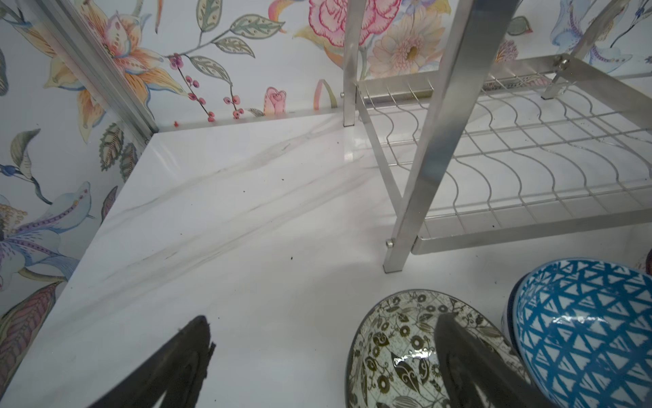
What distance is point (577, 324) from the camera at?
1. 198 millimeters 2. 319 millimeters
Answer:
1. 198 millimeters
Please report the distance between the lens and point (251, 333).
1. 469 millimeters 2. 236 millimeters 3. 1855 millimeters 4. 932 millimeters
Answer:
2. 236 millimeters
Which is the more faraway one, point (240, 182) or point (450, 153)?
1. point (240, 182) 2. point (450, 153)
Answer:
1. point (240, 182)
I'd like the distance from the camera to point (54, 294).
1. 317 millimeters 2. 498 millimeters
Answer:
1. 317 millimeters
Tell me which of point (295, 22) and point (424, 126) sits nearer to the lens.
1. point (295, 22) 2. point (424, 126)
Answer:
2. point (424, 126)
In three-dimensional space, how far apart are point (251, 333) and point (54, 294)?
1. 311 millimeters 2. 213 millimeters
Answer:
1. 311 millimeters
